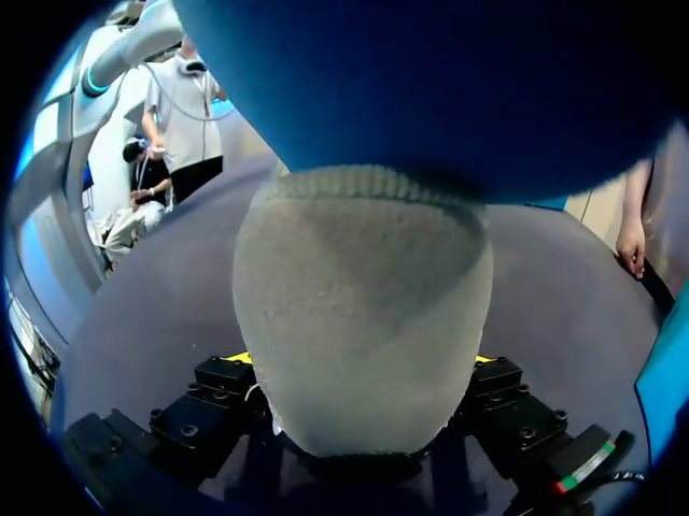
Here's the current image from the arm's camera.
depth reading for the spot at column 475, row 306 ... 0.05 m
the spot at column 475, row 306 / the spot at column 187, row 212 distance ... 0.47 m
depth to the spot at column 466, row 209 ... 0.05 m
closer to camera (the spot at column 441, row 358 vs the spot at column 539, row 221) ... The spot at column 441, row 358
range to the spot at column 238, row 128 ... 1.47 m
depth to the spot at column 218, row 225 ... 0.28 m
measured depth of the spot at column 187, row 212 ... 0.33 m
the spot at column 441, row 358–the spot at column 238, row 128 distance ... 2.12 m
